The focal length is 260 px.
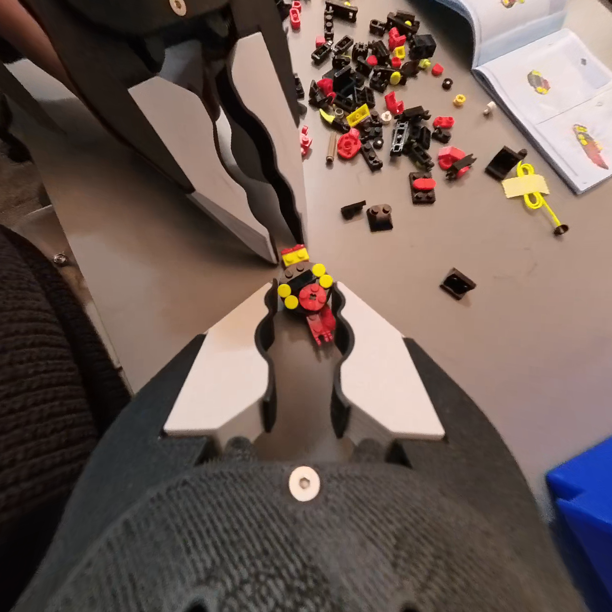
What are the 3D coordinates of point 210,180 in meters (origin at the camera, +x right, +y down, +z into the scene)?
(-0.046, -0.061, 0.124)

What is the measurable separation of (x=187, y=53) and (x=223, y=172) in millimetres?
54

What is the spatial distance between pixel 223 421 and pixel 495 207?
0.23 metres

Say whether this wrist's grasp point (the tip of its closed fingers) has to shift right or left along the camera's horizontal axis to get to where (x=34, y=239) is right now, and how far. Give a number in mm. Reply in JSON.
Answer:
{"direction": "left", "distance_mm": 189}

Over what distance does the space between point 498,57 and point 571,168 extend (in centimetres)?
11.7

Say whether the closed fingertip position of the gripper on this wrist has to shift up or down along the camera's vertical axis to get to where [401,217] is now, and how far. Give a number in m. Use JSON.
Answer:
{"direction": "up", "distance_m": 0.050}

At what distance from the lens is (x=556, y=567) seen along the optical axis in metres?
0.04

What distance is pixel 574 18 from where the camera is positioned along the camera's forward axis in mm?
238

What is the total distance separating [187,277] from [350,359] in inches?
5.21

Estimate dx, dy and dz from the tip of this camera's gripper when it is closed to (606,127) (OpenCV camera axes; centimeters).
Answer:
(24.5, -13.1, 5.6)

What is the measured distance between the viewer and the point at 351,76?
208 millimetres

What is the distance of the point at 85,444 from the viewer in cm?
11.7

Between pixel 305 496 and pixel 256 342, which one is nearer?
pixel 305 496

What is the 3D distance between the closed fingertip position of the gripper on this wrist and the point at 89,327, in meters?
0.14

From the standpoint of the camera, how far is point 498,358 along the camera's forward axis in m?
0.17

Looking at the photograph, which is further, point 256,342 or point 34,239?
point 34,239

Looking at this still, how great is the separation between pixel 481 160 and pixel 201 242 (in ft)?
0.72

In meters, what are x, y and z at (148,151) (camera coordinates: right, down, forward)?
(-0.066, -0.065, 0.108)

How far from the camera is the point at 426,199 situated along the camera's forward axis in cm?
18.7

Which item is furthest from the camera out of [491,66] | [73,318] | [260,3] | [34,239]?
[491,66]

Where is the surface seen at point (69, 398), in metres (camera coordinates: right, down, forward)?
(-0.110, 0.043, 0.119)

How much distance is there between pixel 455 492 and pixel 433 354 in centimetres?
12.5

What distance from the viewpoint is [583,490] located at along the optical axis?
0.422 feet

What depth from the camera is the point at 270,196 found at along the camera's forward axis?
0.19 m

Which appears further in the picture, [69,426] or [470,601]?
[69,426]

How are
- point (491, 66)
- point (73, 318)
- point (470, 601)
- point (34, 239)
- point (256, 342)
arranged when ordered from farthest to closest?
point (491, 66) > point (34, 239) > point (73, 318) > point (256, 342) > point (470, 601)

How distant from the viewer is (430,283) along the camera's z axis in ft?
0.58
